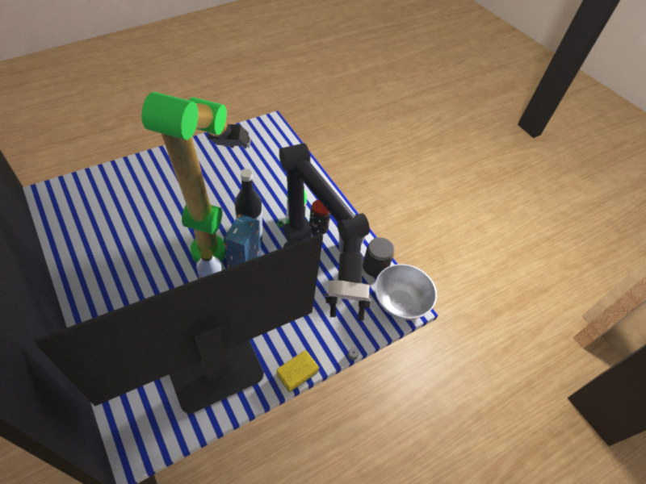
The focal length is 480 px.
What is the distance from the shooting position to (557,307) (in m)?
2.32

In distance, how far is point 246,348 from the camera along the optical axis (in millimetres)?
1281

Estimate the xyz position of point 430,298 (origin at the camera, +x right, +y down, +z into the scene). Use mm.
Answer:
(312, 165, 1389)

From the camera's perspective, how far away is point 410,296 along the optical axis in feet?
4.69

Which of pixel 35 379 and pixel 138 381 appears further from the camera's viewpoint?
pixel 138 381

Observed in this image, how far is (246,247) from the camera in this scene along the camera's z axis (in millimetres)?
1304

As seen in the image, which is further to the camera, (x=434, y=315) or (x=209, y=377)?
(x=434, y=315)

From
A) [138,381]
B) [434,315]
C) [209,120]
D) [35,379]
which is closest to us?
[35,379]

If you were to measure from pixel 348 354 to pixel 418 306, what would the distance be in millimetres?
262

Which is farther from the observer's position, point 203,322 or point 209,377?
point 209,377

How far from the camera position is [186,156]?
1.06 m

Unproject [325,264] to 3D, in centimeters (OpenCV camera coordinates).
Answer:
(0.6, 6.8, 147.5)

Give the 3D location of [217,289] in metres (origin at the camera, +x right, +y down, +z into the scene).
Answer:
(-0.210, 0.096, 0.957)

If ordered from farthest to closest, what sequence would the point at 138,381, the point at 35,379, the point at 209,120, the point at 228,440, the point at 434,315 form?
1. the point at 228,440
2. the point at 434,315
3. the point at 209,120
4. the point at 138,381
5. the point at 35,379

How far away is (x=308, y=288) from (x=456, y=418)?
1172mm

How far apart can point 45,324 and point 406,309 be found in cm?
92.3

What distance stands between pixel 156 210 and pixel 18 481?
3.620 ft

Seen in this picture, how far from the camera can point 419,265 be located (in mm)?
2394

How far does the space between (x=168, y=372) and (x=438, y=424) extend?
1.24 metres

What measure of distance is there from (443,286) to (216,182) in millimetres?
1254

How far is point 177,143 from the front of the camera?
1.01 meters

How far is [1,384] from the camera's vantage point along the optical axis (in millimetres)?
646

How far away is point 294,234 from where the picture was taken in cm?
136.0
